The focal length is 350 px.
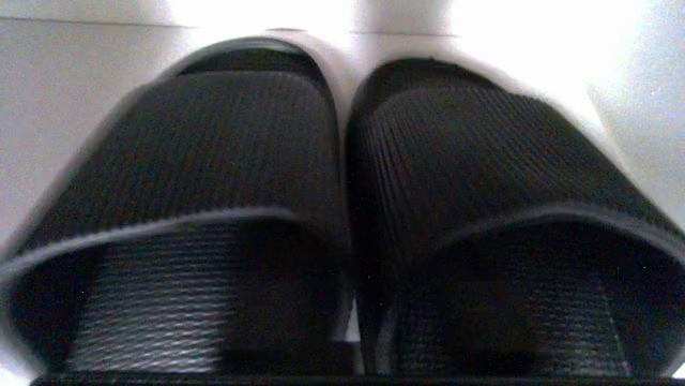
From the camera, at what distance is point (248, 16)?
0.201m

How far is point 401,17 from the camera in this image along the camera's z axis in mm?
202

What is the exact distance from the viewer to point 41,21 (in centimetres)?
21.4

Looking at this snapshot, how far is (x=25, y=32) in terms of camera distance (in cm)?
21.2

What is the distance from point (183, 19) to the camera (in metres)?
0.205

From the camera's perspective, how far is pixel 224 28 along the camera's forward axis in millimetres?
207
